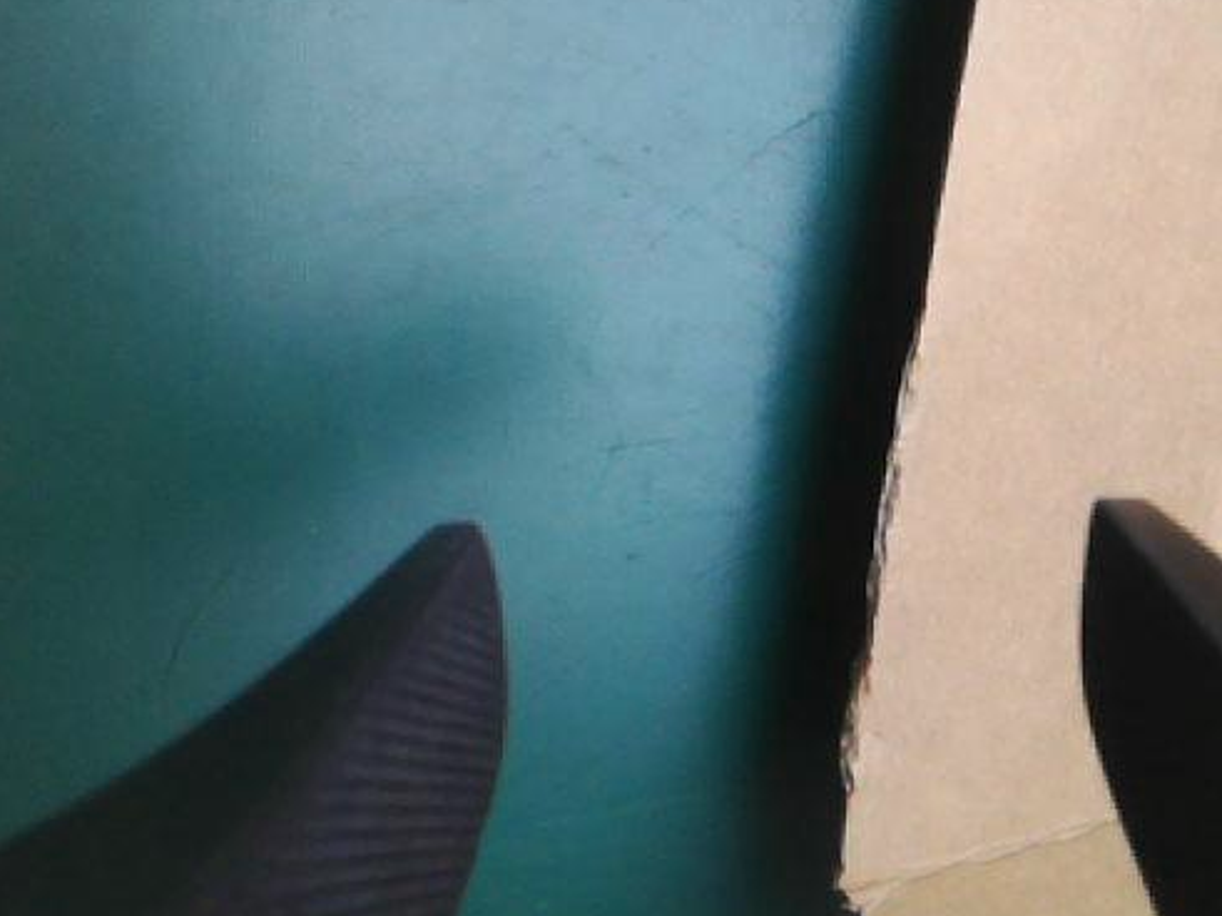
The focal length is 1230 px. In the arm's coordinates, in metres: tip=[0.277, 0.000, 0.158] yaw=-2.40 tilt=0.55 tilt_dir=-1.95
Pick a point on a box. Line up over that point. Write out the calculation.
Box: at (1163, 242)
Going straight down, the gripper lands at: (525, 423)
Gap right in the picture ≈ 0.129 m
Gap up in the picture ≈ 0.020 m
Picture right, in the arm's axes = (cos(yaw), sin(yaw)) = (cos(-2.40), sin(-2.40)) = (-0.737, -0.675)
Picture up, in the arm's axes = (-sin(yaw), cos(yaw)) = (0.675, -0.737)
Move = gap right × picture right + gap up × picture up = 0.129 × (-0.737, -0.675) + 0.020 × (0.675, -0.737) = (-0.082, -0.102) m
New position = tip + move = (0.277, 0.000) + (-0.082, -0.102) = (0.195, -0.102) m
Length of the move = √((-0.082)² + (-0.102)²) = 0.131 m
Lined up before moving (within 0.02 m)? 0.131 ≥ 0.02, so no
